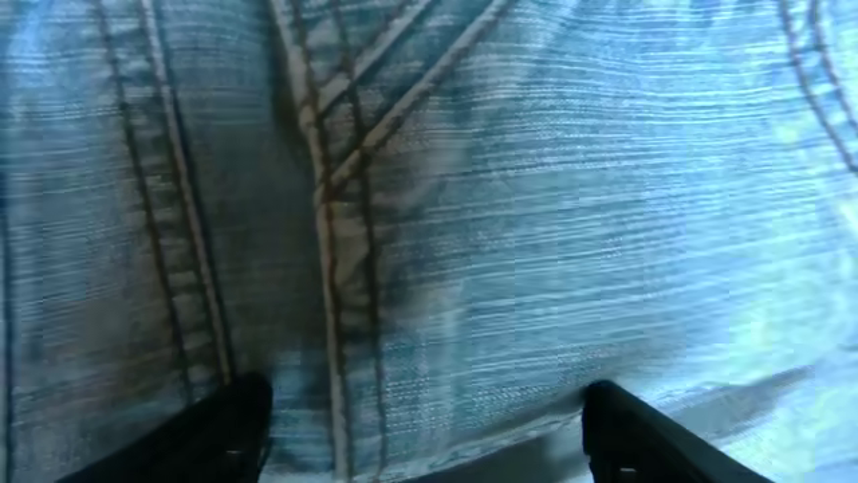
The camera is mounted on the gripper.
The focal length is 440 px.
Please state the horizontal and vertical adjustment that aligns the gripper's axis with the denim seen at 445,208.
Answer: right by 0.2 in, up by 1.5 in
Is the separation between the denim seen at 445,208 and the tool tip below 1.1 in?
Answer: no
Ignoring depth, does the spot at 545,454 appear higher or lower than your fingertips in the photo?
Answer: lower
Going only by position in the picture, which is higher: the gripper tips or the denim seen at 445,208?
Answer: the denim seen at 445,208
